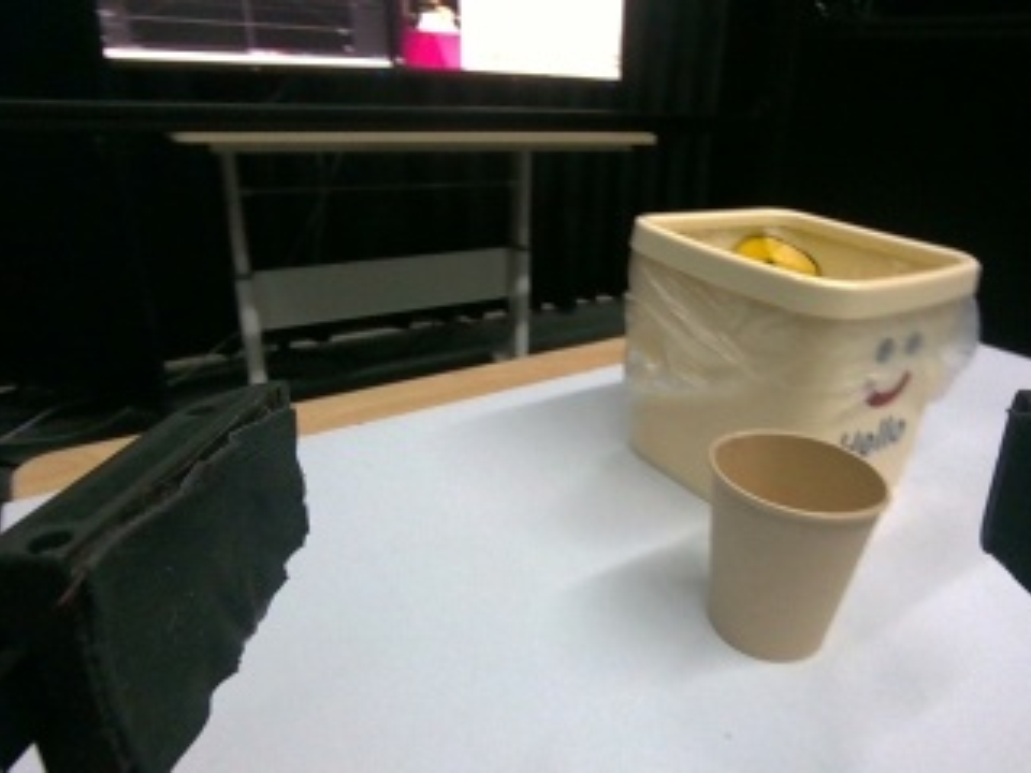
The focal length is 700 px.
[request] width check, the tan paper cup vs 2.6 centimeters: is it wider
[reply] yep
[request] Sanity check: how long is the tan paper cup really?
[reply] 9.8 centimeters
[request] Who is nearer to the camera, the tan paper cup or the bin?
[reply] the tan paper cup
